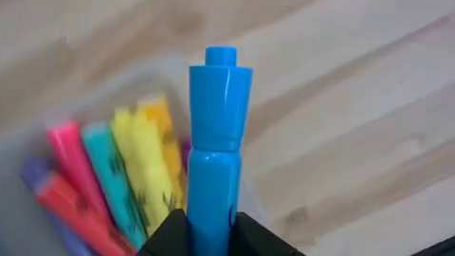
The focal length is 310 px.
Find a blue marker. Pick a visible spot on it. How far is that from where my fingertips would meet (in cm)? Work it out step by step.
Where the fingertips would meet: pixel (214, 225), depth ≈ 11.0 cm
Blue marker: pixel (217, 160), depth ≈ 8.5 cm
Forward = object depth − fingertip depth = 8.5 − 11.0 = -2.5 cm
Right of the fingertips ≈ -0.1 cm
Down from the fingertips ≈ -2.2 cm
Total distance = √(forward² + right² + down²) = √((-2.5)² + (-0.1)² + (-2.2)²) = 3.3 cm
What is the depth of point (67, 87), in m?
0.184
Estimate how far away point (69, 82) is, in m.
0.183
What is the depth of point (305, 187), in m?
0.233
